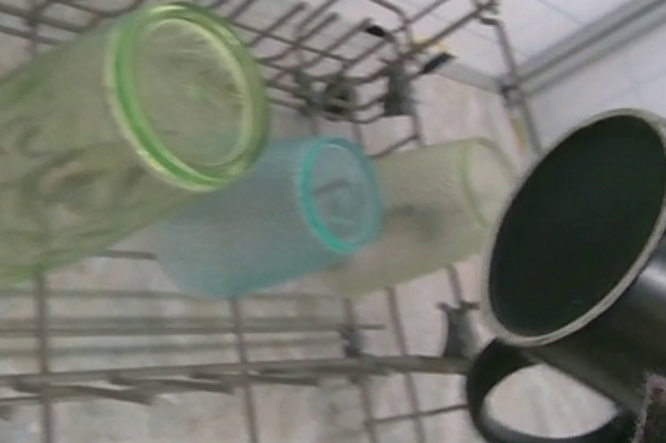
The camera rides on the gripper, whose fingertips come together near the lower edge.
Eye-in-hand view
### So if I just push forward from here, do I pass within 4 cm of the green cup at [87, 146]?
Nope

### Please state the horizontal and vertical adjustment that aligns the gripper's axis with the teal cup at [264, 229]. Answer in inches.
Left by 0.7 in, then down by 3.3 in

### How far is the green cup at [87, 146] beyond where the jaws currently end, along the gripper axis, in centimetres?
12.1 cm

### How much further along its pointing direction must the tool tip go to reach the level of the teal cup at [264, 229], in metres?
0.196 m

